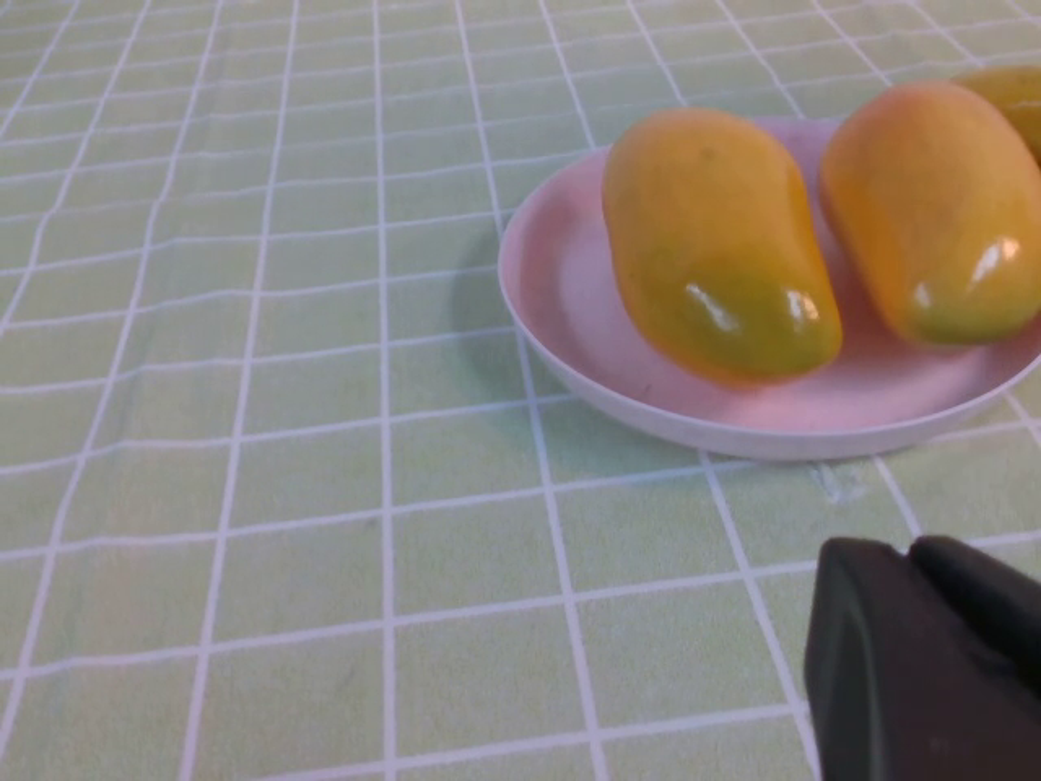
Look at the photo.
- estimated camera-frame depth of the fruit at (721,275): 28.0 cm
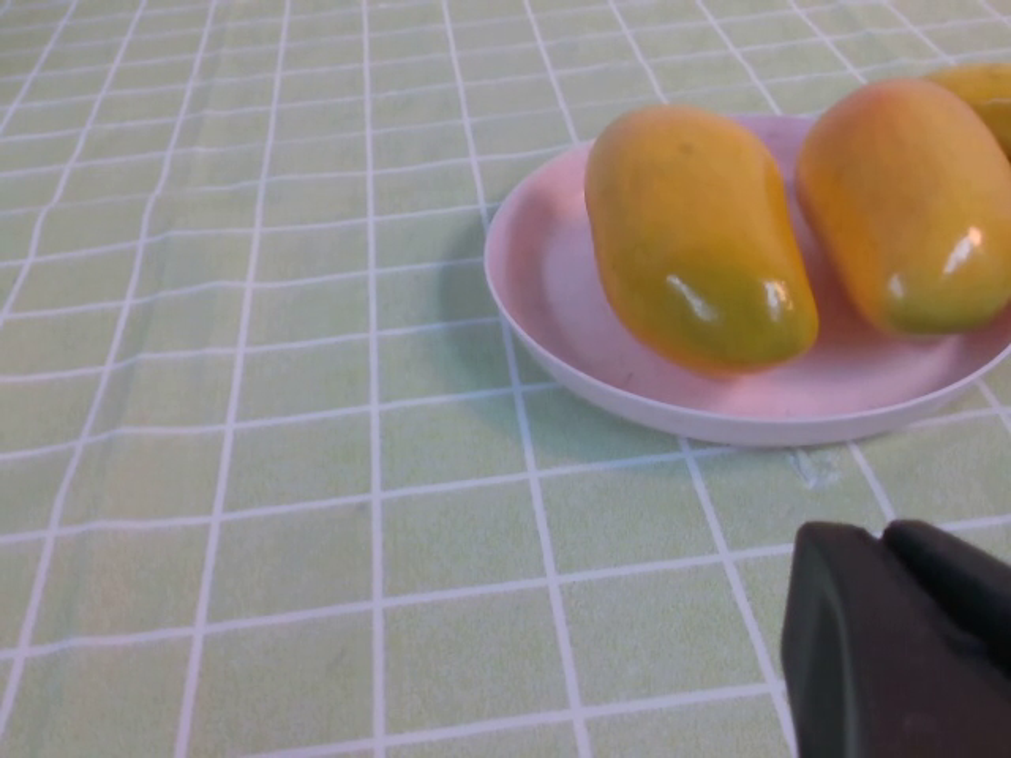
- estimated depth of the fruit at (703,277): 27.9 cm
